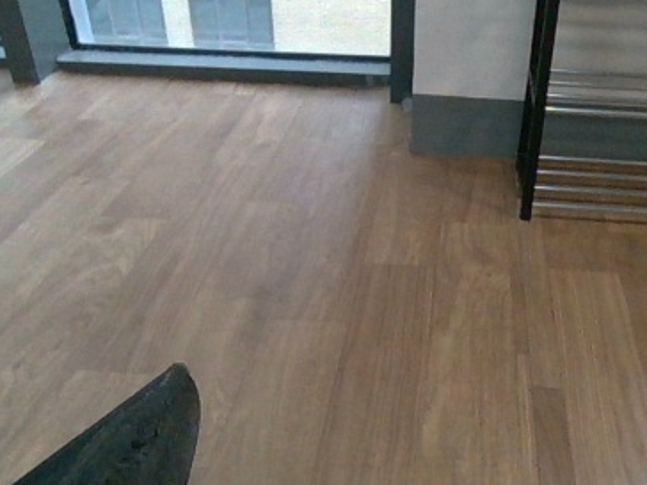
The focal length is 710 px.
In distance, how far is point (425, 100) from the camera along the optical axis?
130.3 cm

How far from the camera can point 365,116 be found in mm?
1526

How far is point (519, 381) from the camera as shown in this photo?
2.635 ft

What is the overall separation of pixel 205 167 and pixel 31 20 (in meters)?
0.755

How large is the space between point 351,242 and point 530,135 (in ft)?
1.086

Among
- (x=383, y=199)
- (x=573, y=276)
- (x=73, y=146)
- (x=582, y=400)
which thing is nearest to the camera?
(x=582, y=400)

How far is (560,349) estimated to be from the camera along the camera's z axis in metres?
0.844

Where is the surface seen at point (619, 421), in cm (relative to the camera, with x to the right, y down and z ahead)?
(32.2, 19.6, 73.7)

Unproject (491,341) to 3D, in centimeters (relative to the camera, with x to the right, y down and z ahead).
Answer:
(20.9, 12.4, 86.5)

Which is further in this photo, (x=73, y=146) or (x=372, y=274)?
(x=73, y=146)

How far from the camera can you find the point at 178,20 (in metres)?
1.844

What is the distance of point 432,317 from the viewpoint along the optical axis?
916 mm

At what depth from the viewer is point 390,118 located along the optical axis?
1510 mm

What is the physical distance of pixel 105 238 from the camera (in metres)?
1.145

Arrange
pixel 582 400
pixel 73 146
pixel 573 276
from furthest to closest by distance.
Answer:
1. pixel 73 146
2. pixel 573 276
3. pixel 582 400

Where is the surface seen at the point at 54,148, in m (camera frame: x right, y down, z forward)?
(-0.521, -0.185, 1.464)

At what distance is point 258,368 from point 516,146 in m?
0.708

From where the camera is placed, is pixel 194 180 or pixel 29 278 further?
pixel 194 180

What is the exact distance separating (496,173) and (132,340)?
2.262 feet

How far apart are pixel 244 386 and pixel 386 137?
736mm

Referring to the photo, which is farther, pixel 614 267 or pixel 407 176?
pixel 407 176

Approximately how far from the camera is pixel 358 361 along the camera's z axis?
85.6 cm

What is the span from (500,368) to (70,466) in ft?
2.593
